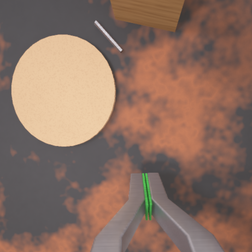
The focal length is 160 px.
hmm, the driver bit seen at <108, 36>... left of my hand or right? I'm going with left.
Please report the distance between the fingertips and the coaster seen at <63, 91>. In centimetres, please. 10 centimetres, roughly.
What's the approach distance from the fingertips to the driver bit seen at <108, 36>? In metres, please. 0.06 metres forward.
